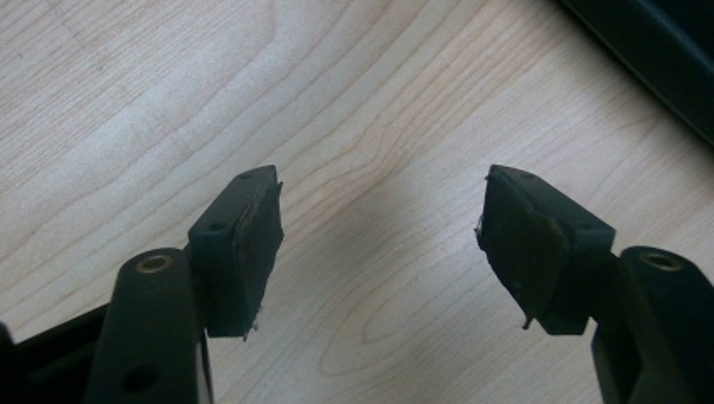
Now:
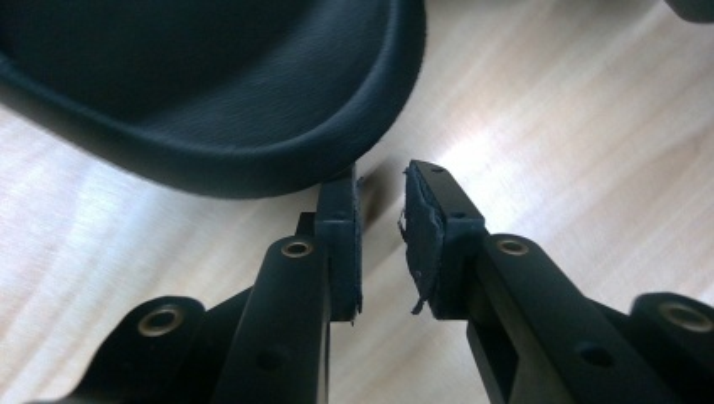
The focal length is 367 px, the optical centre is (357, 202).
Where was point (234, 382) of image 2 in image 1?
on the gripper
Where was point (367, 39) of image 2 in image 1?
out of view
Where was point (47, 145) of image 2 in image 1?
out of view
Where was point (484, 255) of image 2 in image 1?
on the gripper
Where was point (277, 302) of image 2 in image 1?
on the gripper
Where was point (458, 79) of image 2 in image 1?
out of view
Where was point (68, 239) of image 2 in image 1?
out of view
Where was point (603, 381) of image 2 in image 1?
on the gripper
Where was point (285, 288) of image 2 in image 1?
on the gripper
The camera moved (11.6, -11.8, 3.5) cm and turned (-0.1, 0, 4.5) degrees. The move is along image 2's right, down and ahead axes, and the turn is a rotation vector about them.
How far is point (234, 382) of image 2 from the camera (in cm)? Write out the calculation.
Same point in image 1: it moves with the camera, so can't triangulate
Depth: about 4.7 cm
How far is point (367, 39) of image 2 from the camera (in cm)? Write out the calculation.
Same point in image 1: out of view, so can't triangulate
Depth: about 9.2 cm
